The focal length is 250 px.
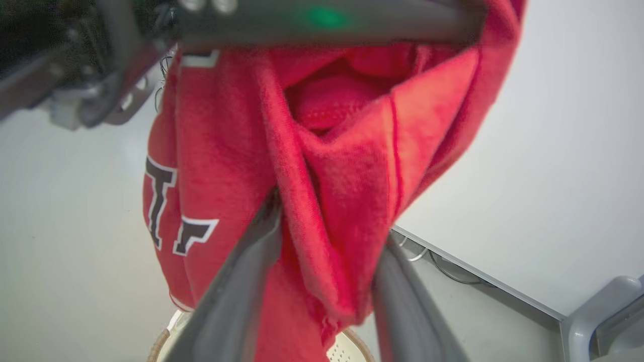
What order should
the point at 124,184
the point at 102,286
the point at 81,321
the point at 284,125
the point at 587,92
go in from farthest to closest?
the point at 124,184
the point at 102,286
the point at 81,321
the point at 587,92
the point at 284,125

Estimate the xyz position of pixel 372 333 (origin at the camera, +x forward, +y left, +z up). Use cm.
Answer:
(51.7, -11.0, -32.9)

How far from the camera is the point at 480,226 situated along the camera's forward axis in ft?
1.814

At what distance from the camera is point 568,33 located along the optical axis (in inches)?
13.90

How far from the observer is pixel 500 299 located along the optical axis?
0.627 meters

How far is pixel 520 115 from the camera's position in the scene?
433mm

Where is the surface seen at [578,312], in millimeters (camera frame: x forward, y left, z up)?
(491, -555, -287)

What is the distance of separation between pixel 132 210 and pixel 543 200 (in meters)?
1.022

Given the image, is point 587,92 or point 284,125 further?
point 587,92

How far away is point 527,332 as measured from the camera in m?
0.560

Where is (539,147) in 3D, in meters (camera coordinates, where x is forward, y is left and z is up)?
(0.433, -0.398, 0.059)

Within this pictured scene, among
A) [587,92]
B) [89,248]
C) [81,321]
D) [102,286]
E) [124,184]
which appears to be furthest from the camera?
[124,184]

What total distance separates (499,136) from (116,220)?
37.93 inches

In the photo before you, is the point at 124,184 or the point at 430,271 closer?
the point at 430,271

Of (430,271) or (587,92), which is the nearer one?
(587,92)

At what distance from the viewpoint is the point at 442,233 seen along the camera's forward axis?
0.618 m

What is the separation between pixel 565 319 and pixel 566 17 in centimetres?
61.0

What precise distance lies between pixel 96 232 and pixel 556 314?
1146mm

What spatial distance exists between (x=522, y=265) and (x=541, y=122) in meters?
0.318

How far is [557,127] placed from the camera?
40.7 cm

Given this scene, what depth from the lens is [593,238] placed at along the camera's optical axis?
43.2cm

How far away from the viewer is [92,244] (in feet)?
1.954
